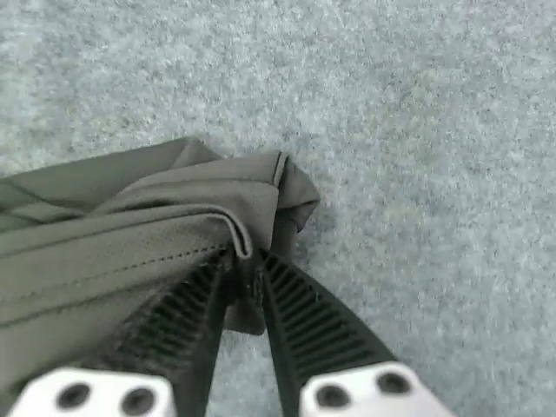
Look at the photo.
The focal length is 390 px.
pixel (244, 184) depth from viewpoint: 147 millimetres.
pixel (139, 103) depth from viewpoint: 173 millimetres.
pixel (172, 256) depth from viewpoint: 139 millimetres.
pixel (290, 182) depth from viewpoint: 159 millimetres.
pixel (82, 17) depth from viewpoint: 175 millimetres.
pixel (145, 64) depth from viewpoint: 176 millimetres.
